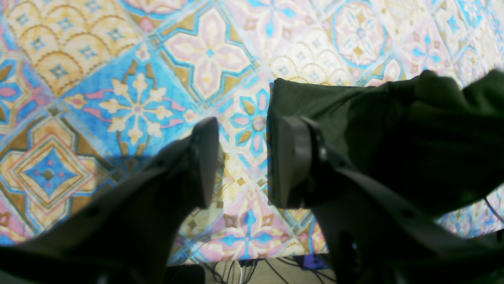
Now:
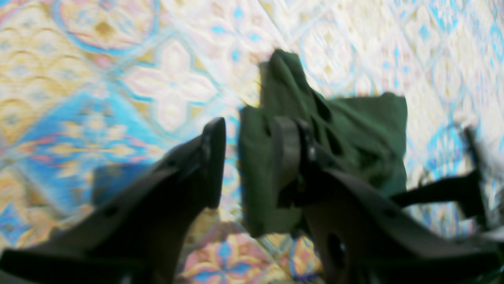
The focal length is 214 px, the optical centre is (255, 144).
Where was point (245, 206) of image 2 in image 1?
[271, 178]
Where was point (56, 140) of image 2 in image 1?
[103, 96]
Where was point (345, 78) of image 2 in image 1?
[374, 60]
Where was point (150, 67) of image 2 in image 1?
[188, 33]
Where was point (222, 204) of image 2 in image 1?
[250, 174]
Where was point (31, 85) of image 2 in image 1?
[78, 42]
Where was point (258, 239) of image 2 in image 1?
[281, 212]
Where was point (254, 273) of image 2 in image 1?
[275, 244]
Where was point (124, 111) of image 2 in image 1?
[163, 74]
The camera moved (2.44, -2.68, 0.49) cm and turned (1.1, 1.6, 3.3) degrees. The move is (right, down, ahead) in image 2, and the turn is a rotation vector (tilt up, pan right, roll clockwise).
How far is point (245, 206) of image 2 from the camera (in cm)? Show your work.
Match in image 1: (271, 178)
Lens distortion: small
With the camera's turn undone = (271, 178) rotated by (-1.1, -1.6, -3.3) degrees = (267, 181)
Parallax in y = 181 − 206 = -25 px
Pixels from centre = 181 − 144 = 37 px
Depth = (focal length × move down − pixels from centre × move ahead) ÷ parallax = (214 × (-2.68) − 37 × 0.49) ÷ (-25) = (-573.52 − 18.13) ÷ (-25) = -591.65 ÷ (-25) = 23.7 cm
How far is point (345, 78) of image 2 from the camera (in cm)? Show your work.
Match in image 1: (374, 60)
Lens distortion: small
With the camera's turn undone = (374, 60) rotated by (-1.1, -1.6, -3.3) degrees = (361, 60)
Parallax in y = 60 − 78 = -18 px
Pixels from centre = 60 − 144 = -84 px
Depth = (focal length × move down − pixels from centre × move ahead) ÷ parallax = (214 × (-2.68) − (-84) × 0.49) ÷ (-18) = (-573.52 − (-41.16)) ÷ (-18) = -532.36 ÷ (-18) = 29.6 cm
